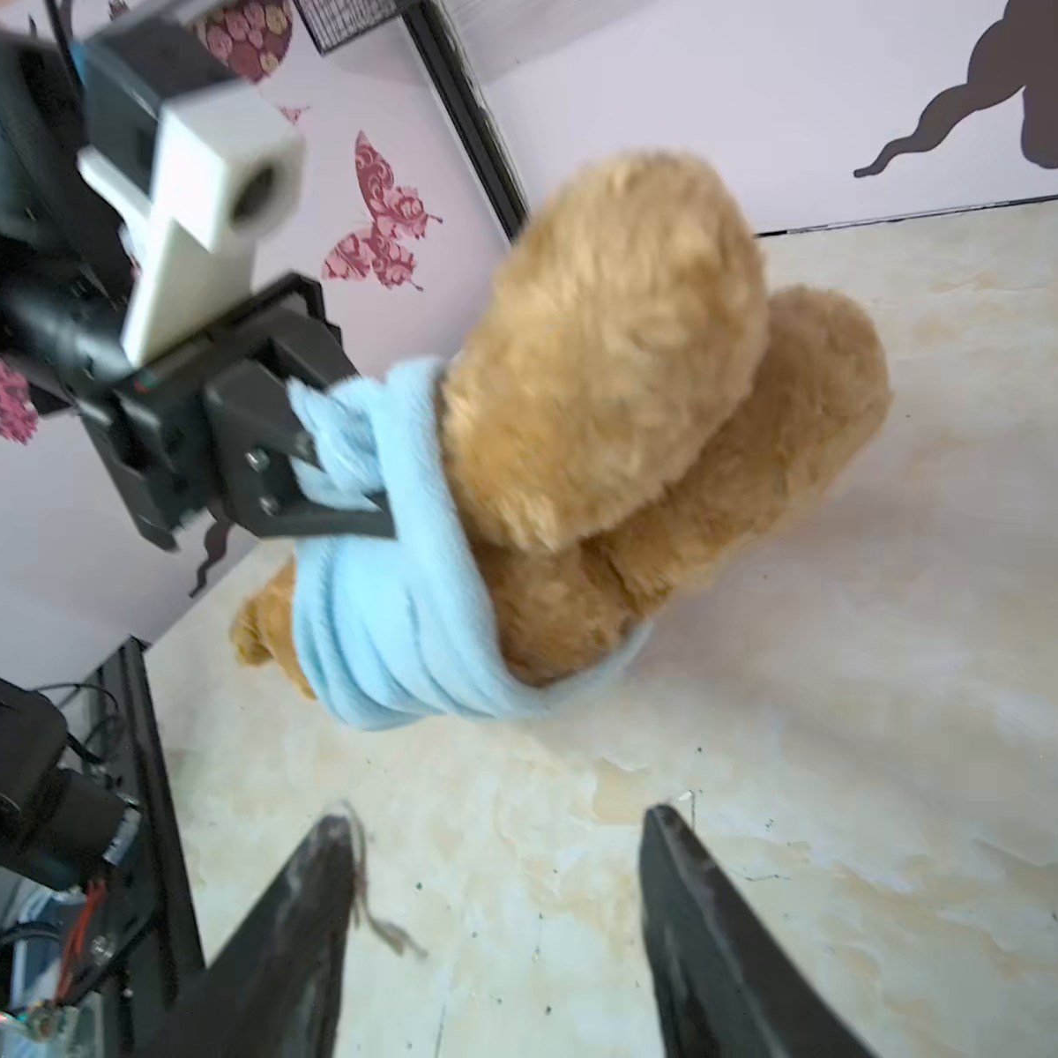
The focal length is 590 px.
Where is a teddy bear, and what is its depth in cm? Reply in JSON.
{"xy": [661, 402], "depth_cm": 12.5}
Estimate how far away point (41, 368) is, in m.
0.239
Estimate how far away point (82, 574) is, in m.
0.675
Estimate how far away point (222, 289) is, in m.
0.204
